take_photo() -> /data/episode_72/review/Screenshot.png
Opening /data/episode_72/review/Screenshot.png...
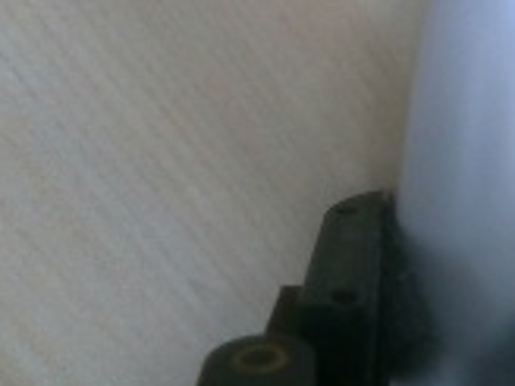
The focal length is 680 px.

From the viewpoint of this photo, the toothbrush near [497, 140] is 8 cm away.
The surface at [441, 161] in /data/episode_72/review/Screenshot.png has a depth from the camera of 8 cm.
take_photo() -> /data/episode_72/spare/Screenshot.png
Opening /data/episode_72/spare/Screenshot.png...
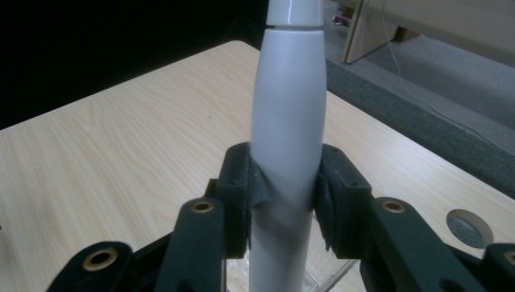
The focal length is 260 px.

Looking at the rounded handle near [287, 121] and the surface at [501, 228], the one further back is the surface at [501, 228].
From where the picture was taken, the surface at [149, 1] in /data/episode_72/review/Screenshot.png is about 11 cm away.
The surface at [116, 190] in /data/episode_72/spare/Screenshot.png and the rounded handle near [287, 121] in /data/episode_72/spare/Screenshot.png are 32 cm apart.
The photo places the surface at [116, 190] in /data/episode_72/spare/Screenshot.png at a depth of 33 cm.
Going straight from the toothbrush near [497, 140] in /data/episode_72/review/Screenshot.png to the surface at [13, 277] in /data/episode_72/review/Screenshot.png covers 8 cm.
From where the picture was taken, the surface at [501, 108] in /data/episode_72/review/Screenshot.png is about 8 cm away.
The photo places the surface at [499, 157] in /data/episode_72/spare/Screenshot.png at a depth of 129 cm.
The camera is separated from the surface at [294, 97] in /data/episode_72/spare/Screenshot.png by 8 cm.
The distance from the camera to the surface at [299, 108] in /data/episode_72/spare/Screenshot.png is 8 cm.
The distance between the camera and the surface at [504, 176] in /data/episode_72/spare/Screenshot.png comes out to 121 cm.
